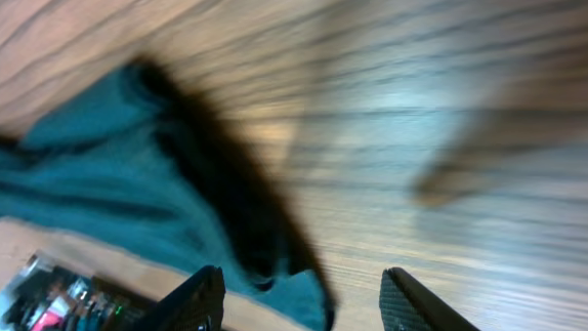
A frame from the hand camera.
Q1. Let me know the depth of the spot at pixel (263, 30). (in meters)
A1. About 0.075 meters

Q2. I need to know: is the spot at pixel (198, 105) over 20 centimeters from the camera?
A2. No

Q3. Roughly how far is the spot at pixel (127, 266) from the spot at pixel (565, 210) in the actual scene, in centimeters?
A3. About 47.3 centimeters

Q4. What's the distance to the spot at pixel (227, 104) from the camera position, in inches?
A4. About 3.9 inches

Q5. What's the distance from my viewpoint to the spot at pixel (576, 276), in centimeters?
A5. About 9.0 centimeters

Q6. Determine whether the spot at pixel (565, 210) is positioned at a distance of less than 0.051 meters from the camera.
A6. No

